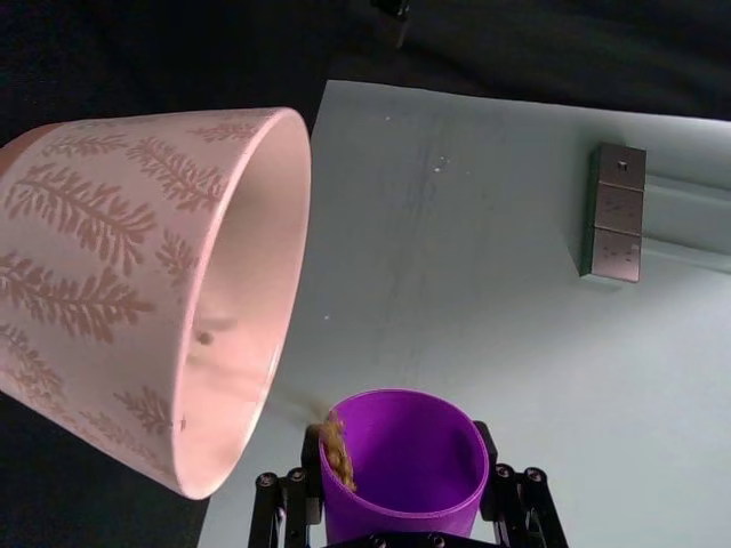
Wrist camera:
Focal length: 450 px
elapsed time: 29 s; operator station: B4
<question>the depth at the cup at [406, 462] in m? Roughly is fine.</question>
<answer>0.16</answer>
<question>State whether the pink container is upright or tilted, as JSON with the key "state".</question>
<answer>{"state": "tilted"}</answer>
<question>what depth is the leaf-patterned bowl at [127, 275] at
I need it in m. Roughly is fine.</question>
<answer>0.10</answer>
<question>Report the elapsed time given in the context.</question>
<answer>29 s</answer>
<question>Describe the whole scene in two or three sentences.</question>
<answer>A black gripper holds a purple cup with small yellowish-brown bits at its rim, next to a tilted pink container decorated with leafy sprigs. Behind them is a pale grey-green surface with a small metallic block-like object on it, and the areas around the surface are dark.</answer>
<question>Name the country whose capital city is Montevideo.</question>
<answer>Montevideo is the capital of Uruguay.</answer>
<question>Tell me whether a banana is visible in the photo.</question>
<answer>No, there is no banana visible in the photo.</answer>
